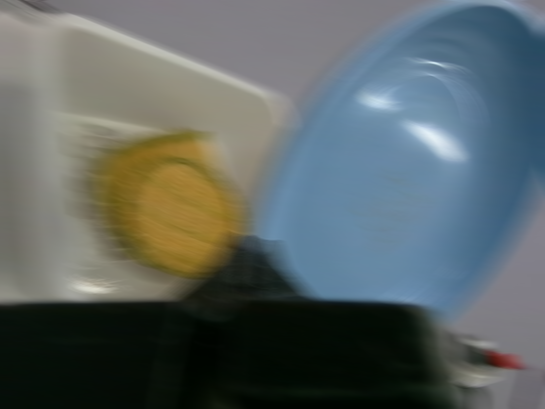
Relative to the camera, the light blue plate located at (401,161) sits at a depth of 7.0 inches.
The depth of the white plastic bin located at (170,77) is 15.7 inches.
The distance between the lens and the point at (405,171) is 7.1 inches.
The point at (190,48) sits 21.0 inches from the camera.
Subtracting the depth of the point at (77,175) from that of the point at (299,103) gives 10.8 inches.
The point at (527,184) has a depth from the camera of 8.2 inches.
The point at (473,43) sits 6.1 inches from the camera.
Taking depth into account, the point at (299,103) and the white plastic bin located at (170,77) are 13.3 inches apart.
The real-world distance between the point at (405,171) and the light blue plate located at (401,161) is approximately 0.3 inches.
